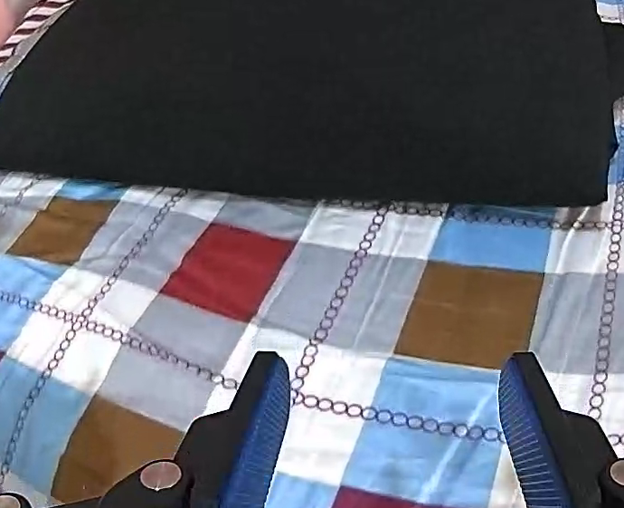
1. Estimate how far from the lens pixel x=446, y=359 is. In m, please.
0.288
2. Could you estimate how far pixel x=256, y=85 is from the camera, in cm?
38.7
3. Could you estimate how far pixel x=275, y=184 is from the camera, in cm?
38.0
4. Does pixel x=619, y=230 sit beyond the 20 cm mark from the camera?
yes
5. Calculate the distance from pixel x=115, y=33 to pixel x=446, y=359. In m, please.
0.406
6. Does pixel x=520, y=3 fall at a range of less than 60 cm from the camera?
yes
